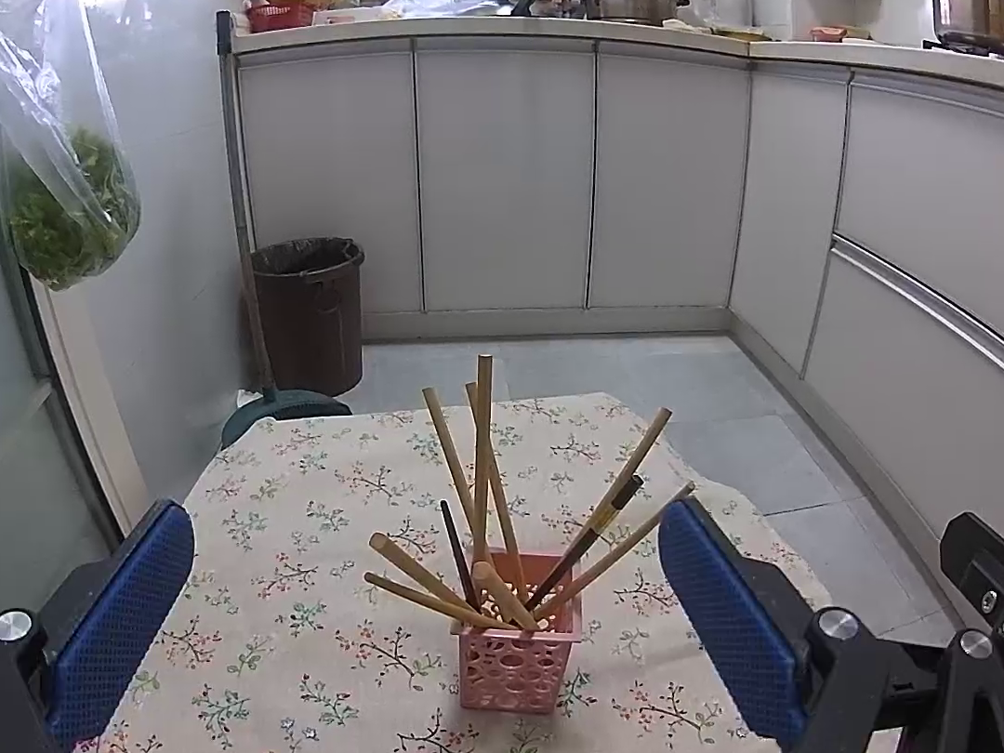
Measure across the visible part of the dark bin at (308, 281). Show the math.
Physical size ≈ 21.1 cm
Edges: (261, 316), (361, 316)
Size in the image = 361 − 261 = 100 px
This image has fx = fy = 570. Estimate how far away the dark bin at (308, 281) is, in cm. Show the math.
Depth = focal length × physical size ÷ size in the image = 570 × 21.1 ÷ 100 = 120.3 cm
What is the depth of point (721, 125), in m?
1.184
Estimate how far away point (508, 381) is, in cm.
128.9
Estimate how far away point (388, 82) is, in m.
1.168
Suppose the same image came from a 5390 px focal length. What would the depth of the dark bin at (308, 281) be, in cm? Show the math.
Depth = focal length × physical size ÷ size in the image = 5390 × 21.1 ÷ 100 = 1137.3 cm
